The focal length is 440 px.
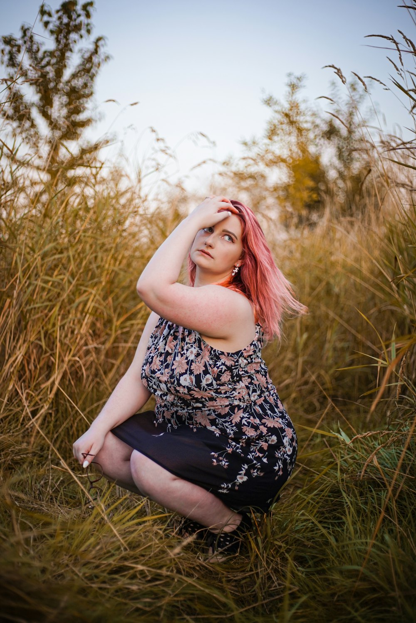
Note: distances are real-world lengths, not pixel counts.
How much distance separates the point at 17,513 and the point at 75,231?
1299 mm

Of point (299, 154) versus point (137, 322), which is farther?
point (299, 154)

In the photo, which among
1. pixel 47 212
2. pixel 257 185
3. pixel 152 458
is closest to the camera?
pixel 152 458

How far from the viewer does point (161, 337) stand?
1.72 metres

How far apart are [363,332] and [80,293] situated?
2.03m

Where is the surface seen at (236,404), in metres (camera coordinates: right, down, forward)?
(0.10, 0.33, 1.55)

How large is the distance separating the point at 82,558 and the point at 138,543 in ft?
0.65

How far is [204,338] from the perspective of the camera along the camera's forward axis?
1574 millimetres

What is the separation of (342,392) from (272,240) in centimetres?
171

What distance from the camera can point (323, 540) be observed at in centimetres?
153

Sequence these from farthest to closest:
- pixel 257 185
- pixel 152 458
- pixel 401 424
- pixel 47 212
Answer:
pixel 257 185, pixel 47 212, pixel 401 424, pixel 152 458

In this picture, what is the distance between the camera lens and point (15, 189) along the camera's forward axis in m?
2.06

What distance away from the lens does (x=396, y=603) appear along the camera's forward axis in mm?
1104

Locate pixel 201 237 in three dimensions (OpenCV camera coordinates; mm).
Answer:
(-23, -286, 1712)

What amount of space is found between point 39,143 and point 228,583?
2.08 m

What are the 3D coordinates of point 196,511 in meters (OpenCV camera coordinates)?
(-0.04, 0.67, 1.47)

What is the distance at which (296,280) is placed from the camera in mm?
3666

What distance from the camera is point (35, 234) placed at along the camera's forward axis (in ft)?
7.02

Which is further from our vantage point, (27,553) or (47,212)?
(47,212)

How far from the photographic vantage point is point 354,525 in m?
1.53

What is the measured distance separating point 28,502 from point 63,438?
1.75 feet

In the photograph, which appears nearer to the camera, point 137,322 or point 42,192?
point 42,192

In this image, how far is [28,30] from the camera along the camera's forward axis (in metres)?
2.08
